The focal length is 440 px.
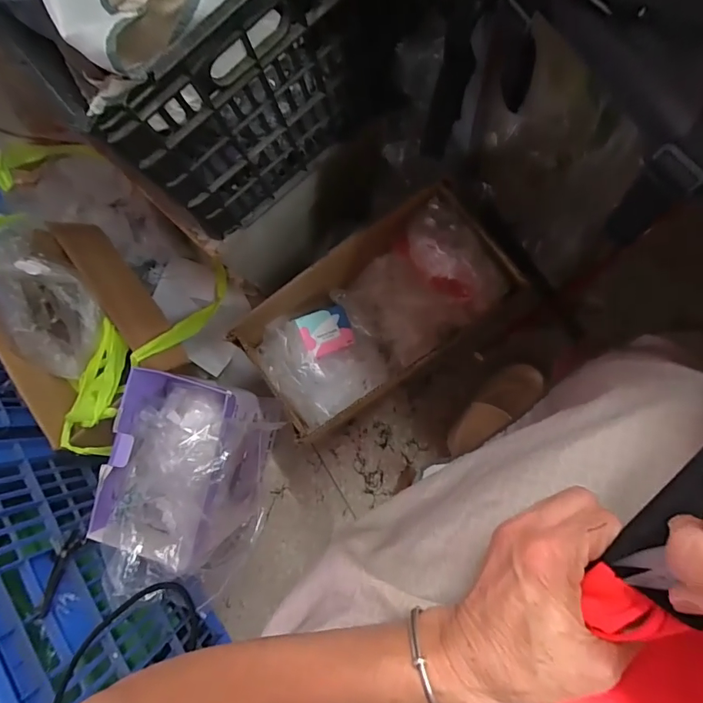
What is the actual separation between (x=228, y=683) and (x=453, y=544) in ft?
0.556

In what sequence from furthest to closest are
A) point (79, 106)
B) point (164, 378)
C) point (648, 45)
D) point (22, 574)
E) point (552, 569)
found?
1. point (164, 378)
2. point (22, 574)
3. point (79, 106)
4. point (648, 45)
5. point (552, 569)

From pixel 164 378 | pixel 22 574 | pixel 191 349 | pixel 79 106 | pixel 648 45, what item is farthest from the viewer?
pixel 191 349

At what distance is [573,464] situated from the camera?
324 millimetres

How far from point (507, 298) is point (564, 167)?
25.9 centimetres

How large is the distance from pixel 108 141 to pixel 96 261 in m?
0.541

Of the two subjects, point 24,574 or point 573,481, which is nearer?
point 573,481

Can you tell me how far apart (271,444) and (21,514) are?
46.7cm

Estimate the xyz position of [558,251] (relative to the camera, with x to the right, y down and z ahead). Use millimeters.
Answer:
(431, -209, 921)

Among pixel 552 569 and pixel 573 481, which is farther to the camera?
pixel 573 481

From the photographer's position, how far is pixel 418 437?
1.000 m

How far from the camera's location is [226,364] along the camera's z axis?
106.6 centimetres

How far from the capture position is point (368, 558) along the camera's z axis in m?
0.364

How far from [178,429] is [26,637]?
341 mm

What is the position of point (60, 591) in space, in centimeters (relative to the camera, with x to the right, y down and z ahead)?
(-47.0, 38.8, 71.2)

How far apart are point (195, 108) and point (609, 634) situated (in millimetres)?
529

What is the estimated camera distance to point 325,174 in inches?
32.28

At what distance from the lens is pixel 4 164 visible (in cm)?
122.9

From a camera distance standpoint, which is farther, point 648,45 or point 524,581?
point 648,45

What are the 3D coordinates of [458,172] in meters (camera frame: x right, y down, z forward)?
(0.184, -0.308, 0.761)

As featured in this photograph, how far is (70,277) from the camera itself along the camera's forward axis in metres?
0.866

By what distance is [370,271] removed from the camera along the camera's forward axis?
2.942 feet

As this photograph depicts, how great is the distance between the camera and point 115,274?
0.892 meters
